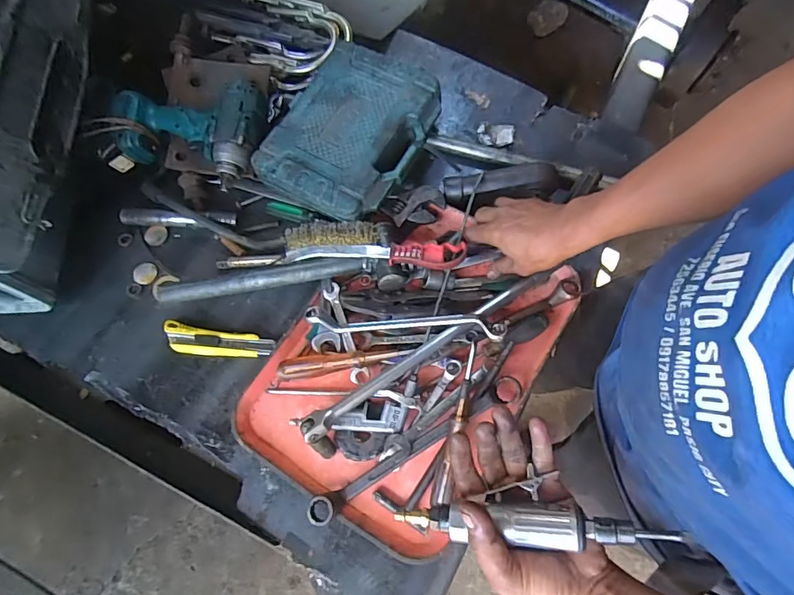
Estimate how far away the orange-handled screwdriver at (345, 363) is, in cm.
59.2
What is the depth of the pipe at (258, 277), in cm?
60.9
